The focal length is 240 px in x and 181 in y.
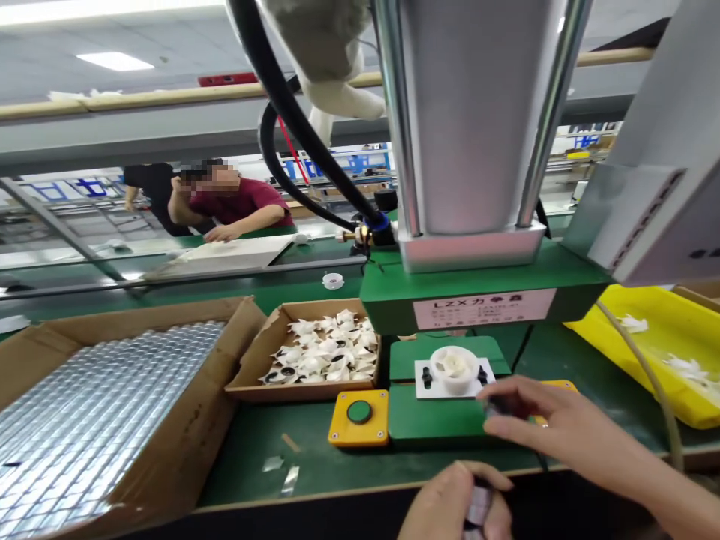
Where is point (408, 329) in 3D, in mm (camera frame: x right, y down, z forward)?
(27, 43, 129)

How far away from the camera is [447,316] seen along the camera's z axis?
0.392 ft

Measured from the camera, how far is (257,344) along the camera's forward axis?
1.432ft

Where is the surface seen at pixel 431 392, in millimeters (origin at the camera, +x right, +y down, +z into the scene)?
(89, 203, 288)

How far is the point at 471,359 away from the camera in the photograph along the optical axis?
0.270m

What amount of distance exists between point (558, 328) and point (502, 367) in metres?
0.188

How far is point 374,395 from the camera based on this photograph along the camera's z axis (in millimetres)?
316

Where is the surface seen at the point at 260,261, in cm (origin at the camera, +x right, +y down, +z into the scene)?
(-34.2, -4.0, 91.1)

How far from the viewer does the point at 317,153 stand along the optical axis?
9.3cm

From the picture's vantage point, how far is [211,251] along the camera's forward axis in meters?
1.029

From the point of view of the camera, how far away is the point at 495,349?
0.326 meters

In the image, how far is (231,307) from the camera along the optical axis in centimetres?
53.1

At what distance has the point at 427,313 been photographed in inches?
4.68

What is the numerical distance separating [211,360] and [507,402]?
14.54 inches
